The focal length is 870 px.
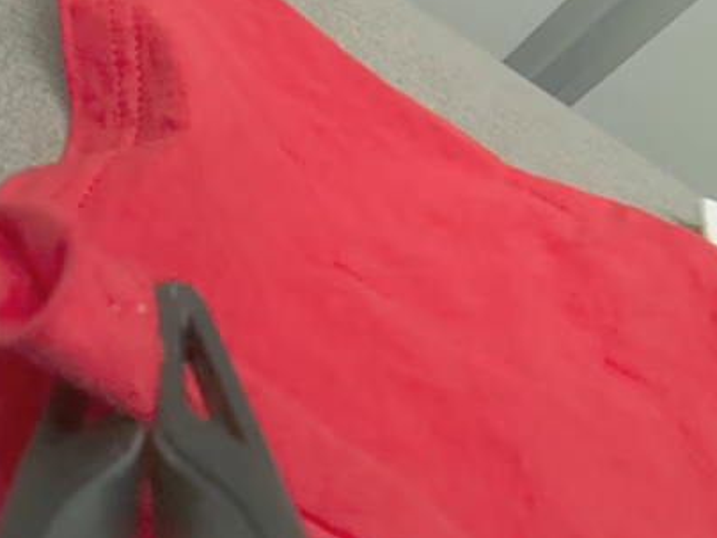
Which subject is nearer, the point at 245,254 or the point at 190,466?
the point at 190,466

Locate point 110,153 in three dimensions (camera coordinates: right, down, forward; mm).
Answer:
(-49, -24, 171)

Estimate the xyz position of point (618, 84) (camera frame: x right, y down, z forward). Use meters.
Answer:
(0.191, -0.142, 0.735)

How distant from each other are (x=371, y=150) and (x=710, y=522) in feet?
0.408

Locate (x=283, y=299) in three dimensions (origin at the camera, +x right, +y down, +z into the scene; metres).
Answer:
(-0.015, 0.006, 0.185)

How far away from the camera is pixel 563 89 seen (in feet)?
2.419

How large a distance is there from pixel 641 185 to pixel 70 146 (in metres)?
0.259

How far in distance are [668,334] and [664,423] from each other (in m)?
0.034

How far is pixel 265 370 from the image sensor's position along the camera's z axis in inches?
6.69

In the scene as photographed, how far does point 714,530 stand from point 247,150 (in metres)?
0.148

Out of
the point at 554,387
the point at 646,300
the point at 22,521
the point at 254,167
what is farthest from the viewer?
the point at 646,300

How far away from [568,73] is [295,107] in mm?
543

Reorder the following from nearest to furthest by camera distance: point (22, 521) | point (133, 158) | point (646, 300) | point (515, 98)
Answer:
1. point (22, 521)
2. point (133, 158)
3. point (646, 300)
4. point (515, 98)

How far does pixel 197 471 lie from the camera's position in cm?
7.6

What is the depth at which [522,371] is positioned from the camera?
0.227m

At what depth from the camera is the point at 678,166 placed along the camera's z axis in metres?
0.786

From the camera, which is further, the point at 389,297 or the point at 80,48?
the point at 389,297

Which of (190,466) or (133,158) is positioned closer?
(190,466)

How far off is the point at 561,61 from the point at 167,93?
0.583 meters

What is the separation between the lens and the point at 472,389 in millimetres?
210

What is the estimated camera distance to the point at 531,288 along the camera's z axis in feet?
0.832

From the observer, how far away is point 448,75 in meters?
0.331

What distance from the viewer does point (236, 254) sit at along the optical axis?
0.181 metres
